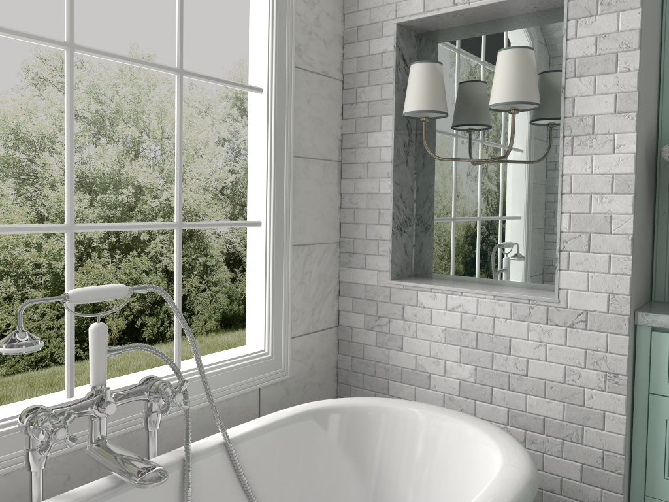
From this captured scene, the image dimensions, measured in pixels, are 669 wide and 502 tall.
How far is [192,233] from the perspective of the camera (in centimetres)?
831

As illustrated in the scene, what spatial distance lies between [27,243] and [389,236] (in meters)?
5.46

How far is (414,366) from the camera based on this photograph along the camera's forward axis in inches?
95.1

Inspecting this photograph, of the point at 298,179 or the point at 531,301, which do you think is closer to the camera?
the point at 531,301

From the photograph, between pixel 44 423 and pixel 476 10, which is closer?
pixel 44 423

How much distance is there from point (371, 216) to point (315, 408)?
0.87 m

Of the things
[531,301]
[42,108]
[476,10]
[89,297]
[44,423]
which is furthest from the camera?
[42,108]

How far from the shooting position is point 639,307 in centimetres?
204

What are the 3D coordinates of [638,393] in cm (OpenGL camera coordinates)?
(104, -57, -197)

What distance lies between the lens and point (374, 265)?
8.29 feet

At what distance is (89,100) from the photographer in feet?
23.0

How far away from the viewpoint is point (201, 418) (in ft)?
6.71

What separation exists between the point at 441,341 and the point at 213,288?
22.1 ft

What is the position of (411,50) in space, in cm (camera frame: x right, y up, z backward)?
(34, 77, -254)

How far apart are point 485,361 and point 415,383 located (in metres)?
0.34

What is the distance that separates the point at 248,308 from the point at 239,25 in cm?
745

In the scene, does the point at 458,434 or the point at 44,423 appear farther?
the point at 458,434

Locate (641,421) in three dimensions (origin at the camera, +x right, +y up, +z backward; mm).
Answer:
(1045, -663, -1967)

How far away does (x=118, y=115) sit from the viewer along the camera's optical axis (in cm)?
733

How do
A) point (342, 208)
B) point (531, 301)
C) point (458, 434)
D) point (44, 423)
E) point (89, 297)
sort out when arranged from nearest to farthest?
point (44, 423), point (89, 297), point (458, 434), point (531, 301), point (342, 208)

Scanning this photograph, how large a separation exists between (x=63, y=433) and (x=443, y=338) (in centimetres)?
145

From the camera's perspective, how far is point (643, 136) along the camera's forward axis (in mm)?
1984

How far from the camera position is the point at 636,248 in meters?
1.95
